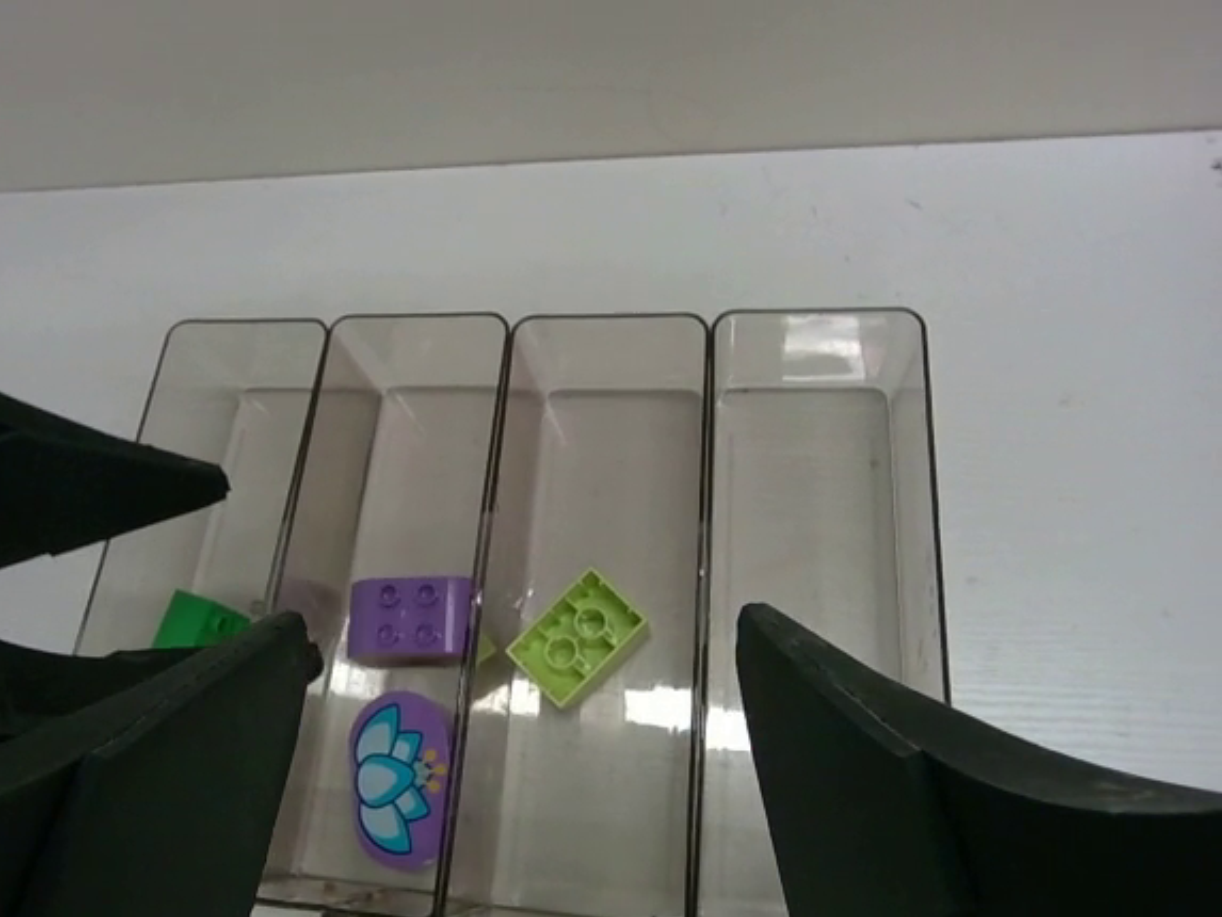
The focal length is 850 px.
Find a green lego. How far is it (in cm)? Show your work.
Position in the image: (591, 630)
Opposite edges: (536, 682), (623, 597)
Span in pixels = sqrt((623 - 536)^2 + (682 - 597)^2) = 122 px
Physical span ≈ 4.8 cm
Distance = focal length * physical span / span in pixels = 850 * 4.8 / 122 = 33.4 cm
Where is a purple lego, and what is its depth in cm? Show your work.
Position in the image: (406, 617)
Opposite edges: (410, 578), (410, 660)
Span in pixels = 660 - 578 = 82 px
Physical span ≈ 3.3 cm
Distance = focal length * physical span / span in pixels = 850 * 3.3 / 82 = 34.2 cm
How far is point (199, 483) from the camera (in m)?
0.266
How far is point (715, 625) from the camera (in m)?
0.342
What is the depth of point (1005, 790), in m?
0.068
